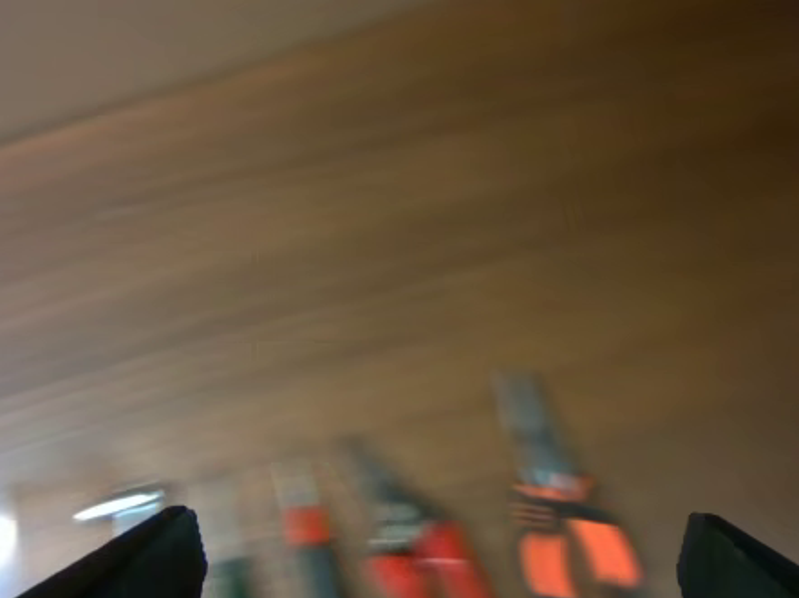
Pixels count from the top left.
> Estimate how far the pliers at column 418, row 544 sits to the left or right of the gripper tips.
left: 0.5 inches
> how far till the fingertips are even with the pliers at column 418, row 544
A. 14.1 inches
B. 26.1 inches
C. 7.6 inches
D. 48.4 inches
C
